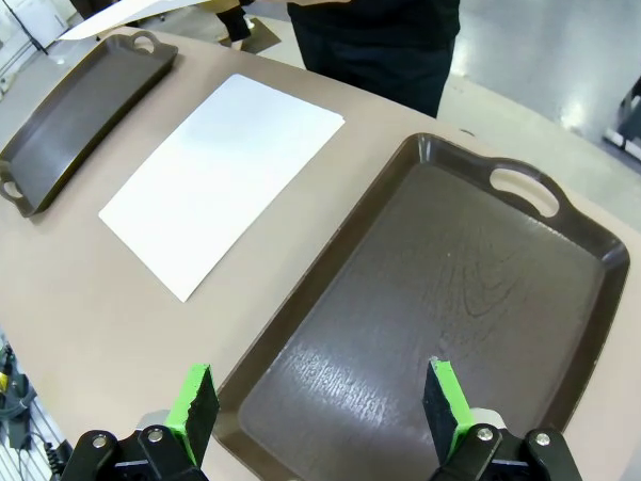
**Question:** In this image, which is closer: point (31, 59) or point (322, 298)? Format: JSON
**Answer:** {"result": "point (322, 298)"}

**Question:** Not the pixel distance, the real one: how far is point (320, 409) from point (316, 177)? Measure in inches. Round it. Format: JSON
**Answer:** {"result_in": 10}

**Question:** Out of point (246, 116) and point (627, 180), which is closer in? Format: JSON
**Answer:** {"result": "point (246, 116)"}

